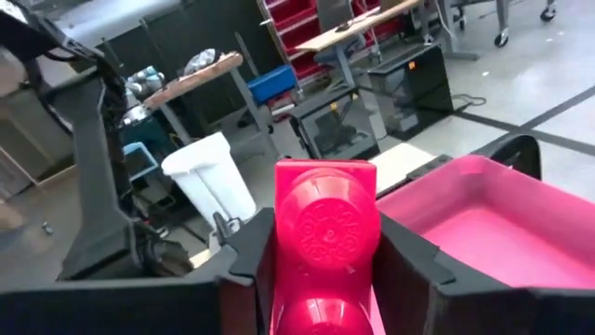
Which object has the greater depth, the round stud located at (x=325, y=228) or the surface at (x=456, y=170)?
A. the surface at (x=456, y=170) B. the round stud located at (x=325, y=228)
A.
